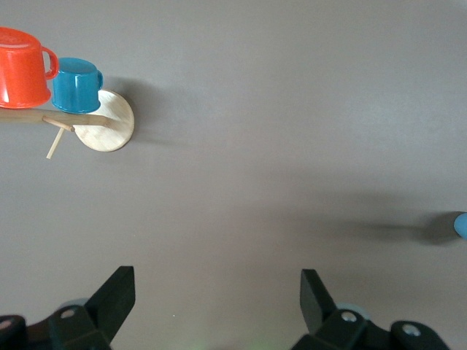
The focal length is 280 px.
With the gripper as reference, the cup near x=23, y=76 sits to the left.
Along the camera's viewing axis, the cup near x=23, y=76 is 329 mm out.
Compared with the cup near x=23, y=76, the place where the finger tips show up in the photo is lower.
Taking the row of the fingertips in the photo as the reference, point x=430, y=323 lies below it.
